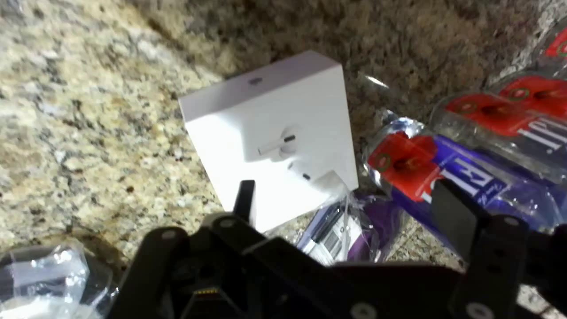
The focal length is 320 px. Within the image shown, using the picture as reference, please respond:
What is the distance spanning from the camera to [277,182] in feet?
0.72

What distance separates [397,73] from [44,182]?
0.27 m

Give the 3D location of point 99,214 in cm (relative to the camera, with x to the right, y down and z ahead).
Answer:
(-13.4, 3.9, 23.3)

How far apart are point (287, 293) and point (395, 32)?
0.23 m

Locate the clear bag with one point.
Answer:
[349,229]

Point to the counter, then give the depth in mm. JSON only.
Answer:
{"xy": [129, 146], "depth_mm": 218}

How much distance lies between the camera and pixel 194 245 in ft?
0.36

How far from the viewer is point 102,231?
9.45 inches

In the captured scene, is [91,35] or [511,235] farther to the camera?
[91,35]

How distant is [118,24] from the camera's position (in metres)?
0.18

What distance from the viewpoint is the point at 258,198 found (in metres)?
0.22

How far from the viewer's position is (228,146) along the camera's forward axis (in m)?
0.20

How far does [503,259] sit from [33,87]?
0.764 ft

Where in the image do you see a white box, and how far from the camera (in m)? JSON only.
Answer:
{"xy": [283, 129], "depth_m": 0.205}

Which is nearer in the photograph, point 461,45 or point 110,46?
point 110,46

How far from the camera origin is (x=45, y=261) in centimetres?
21.0

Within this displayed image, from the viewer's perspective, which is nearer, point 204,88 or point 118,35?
point 118,35

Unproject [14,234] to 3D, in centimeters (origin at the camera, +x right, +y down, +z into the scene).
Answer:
(-18.1, 5.0, 21.8)

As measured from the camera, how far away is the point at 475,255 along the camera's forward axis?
9.1 centimetres
